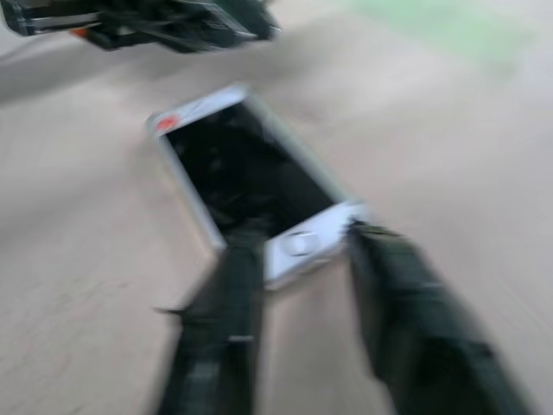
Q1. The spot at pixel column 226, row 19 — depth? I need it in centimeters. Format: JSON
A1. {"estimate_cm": 11.7}

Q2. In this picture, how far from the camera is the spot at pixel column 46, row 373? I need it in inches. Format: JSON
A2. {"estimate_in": 4.4}

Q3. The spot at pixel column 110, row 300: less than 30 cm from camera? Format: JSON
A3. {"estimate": true}

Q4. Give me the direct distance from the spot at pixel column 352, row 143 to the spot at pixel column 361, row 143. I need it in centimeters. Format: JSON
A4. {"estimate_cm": 0.4}

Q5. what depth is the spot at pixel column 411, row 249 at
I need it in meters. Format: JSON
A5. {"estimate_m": 0.076}

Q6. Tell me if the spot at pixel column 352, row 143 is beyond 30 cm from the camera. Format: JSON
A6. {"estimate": false}

